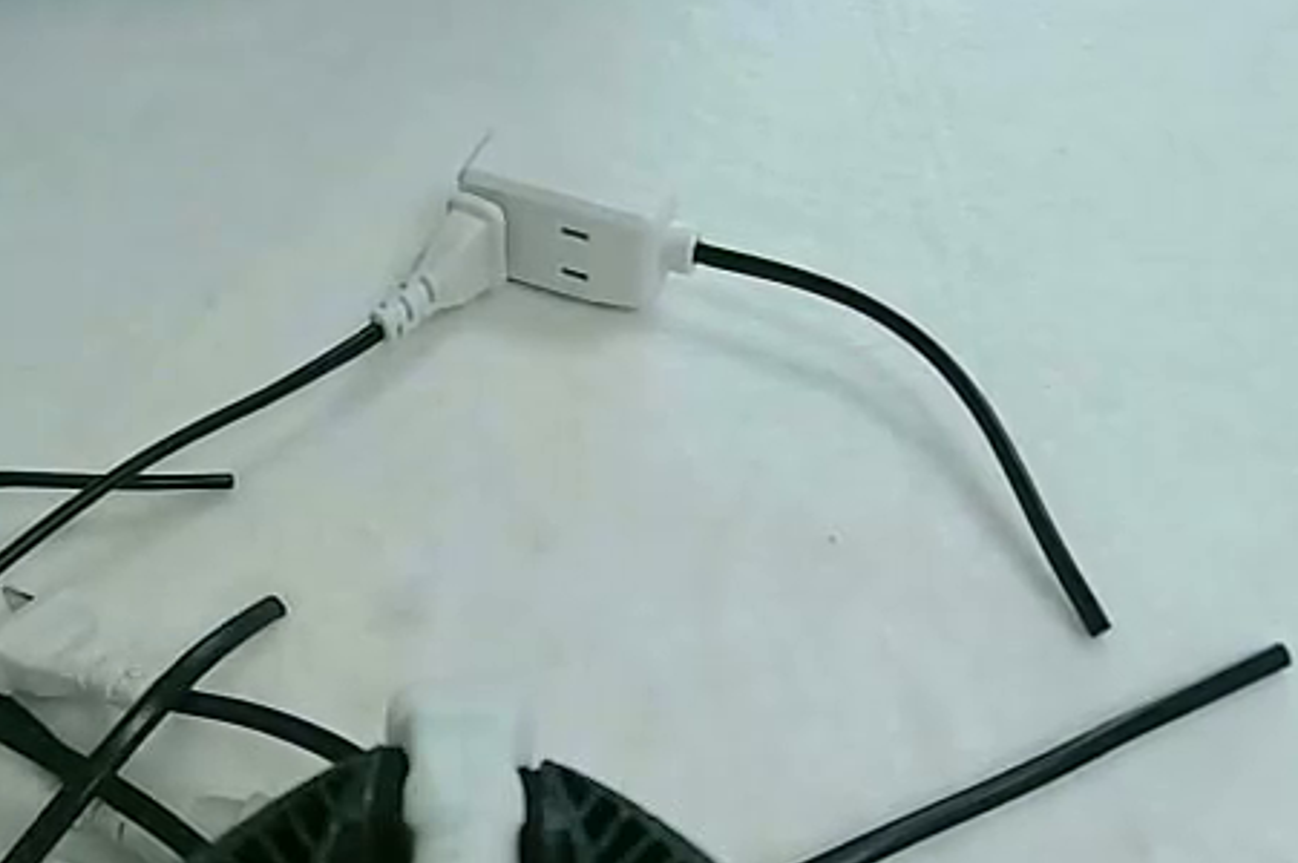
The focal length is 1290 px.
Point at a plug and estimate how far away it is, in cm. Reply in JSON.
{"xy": [602, 245], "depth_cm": 28.3}
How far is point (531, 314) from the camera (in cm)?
30.4
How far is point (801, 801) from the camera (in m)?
0.238
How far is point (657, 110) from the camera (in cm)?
34.4
